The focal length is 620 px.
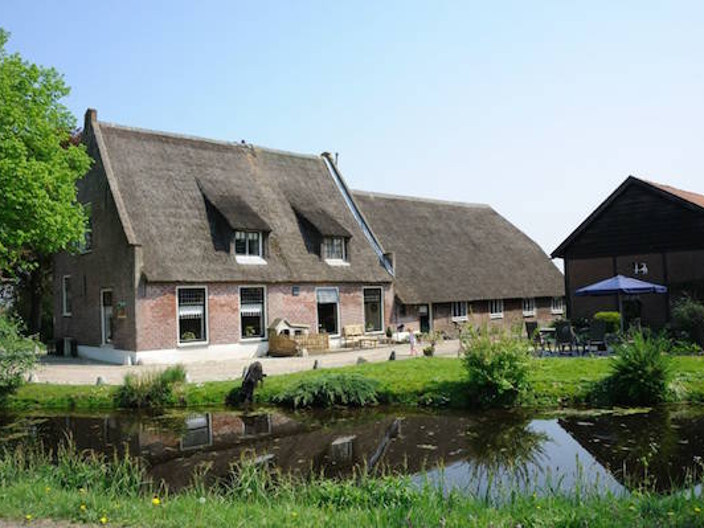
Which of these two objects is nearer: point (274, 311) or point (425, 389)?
point (425, 389)

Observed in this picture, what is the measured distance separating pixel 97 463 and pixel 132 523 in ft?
9.65

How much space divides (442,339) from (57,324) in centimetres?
1784

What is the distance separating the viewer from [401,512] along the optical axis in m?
5.80

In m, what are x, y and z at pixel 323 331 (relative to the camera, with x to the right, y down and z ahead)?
(-1.23, 2.92, 27.03)

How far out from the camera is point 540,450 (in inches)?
374

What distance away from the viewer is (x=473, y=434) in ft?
35.1

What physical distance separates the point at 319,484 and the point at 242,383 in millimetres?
7495

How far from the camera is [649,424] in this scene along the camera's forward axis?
10619 millimetres

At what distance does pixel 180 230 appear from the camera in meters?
23.9

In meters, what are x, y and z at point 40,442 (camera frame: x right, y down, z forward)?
(-5.50, 3.16, 11.10)

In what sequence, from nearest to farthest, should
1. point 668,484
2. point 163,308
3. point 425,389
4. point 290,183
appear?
point 668,484
point 425,389
point 163,308
point 290,183

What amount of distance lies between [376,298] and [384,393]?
49.3 ft

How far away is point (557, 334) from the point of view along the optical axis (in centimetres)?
1965

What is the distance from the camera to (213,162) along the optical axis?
27.6 metres

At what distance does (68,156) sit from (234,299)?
793cm

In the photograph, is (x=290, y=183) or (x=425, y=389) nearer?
(x=425, y=389)

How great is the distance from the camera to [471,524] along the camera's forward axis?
5396mm

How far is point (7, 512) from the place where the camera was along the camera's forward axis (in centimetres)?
615

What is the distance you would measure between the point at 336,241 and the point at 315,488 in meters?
21.7

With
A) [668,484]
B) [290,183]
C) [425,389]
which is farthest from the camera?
[290,183]

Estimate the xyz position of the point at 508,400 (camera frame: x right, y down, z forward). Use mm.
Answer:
(3266, 2838, 12982)

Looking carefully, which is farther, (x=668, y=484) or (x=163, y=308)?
(x=163, y=308)
